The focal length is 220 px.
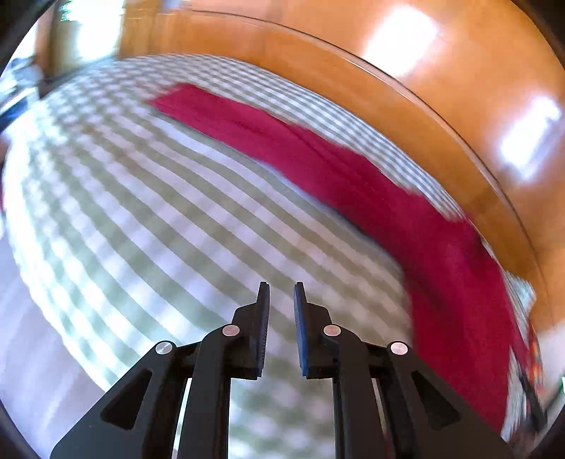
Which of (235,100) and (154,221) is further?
(235,100)

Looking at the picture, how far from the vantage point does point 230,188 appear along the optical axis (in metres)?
0.224

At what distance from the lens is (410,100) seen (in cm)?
40.4

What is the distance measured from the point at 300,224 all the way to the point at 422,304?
18.6 centimetres

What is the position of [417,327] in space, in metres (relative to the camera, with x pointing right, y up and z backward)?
(0.156, -0.107, -0.209)

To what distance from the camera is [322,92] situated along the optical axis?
50.3cm

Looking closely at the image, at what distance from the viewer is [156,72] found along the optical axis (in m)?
0.293

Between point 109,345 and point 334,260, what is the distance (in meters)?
0.219

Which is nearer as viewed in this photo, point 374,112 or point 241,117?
point 241,117

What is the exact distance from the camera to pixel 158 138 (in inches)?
8.76

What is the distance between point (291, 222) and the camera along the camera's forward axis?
228 mm

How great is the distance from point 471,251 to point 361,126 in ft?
1.138

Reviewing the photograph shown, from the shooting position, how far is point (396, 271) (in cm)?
24.3

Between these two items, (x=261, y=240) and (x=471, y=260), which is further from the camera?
(x=471, y=260)

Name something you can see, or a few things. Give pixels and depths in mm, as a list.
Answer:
- checked bedspread (140, 212): 171 mm

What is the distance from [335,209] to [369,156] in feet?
0.605

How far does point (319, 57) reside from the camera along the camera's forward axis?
43.6 centimetres

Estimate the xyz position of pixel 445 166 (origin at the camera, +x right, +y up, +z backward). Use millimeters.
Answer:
(431, 185, -453)
